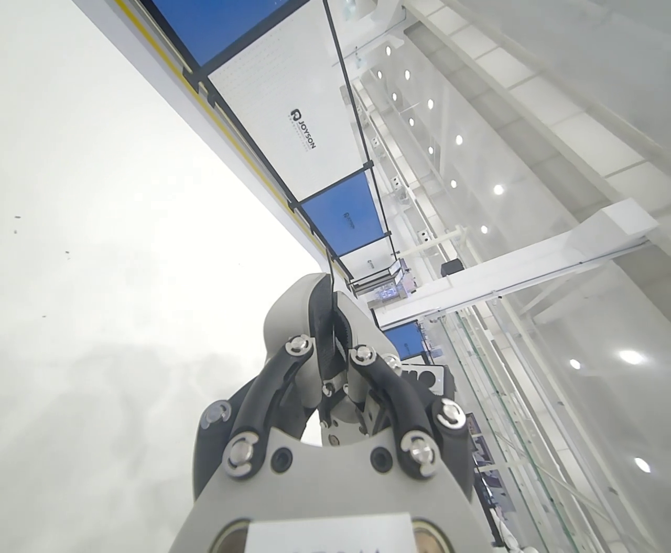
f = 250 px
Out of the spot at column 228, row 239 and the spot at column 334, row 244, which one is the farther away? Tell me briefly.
The spot at column 334, row 244.

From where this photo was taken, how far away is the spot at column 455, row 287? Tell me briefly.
3.58 m from the camera.

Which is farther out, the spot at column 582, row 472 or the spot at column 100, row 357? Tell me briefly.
The farther one is the spot at column 582, row 472.

